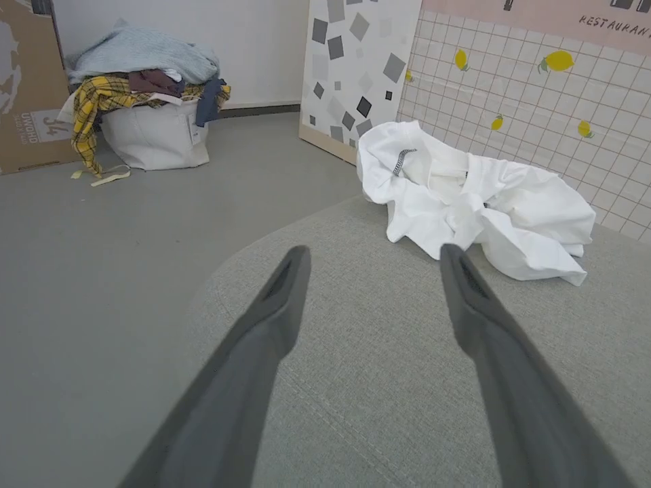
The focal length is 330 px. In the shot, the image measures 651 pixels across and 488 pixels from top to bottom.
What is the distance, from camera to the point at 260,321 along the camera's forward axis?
83mm

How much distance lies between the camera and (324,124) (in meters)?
1.513

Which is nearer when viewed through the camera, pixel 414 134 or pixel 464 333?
pixel 464 333

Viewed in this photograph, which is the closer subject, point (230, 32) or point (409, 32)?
point (409, 32)

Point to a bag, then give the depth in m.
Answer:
(154, 132), 1.166 m

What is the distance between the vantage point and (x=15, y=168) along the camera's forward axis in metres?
1.149

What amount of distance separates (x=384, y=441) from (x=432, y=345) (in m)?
0.083

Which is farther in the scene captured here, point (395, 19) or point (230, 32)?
point (230, 32)

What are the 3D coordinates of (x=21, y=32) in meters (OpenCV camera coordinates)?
(-0.856, -0.594, 0.952)

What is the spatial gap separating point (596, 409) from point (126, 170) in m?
1.437

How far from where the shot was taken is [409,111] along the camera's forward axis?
3.865 feet

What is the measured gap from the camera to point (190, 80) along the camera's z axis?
1148 millimetres

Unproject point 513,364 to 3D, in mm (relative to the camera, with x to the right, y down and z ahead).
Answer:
(37, 24, 62)

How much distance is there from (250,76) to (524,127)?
4.577ft

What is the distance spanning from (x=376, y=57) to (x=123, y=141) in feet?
3.082

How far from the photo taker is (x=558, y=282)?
12.88 inches

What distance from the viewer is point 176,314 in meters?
0.790

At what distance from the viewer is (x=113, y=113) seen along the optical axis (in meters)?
1.106
